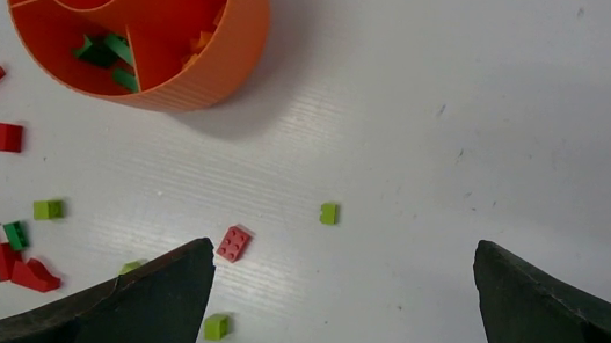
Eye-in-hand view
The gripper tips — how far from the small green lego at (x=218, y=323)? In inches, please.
Around 9.5 inches to the small green lego at (x=218, y=323).

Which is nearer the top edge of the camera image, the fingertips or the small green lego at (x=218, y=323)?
The fingertips are closer to the top edge than the small green lego at (x=218, y=323).

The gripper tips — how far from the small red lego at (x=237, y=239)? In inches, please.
Around 8.8 inches to the small red lego at (x=237, y=239).

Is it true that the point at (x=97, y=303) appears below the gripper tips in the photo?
Yes.

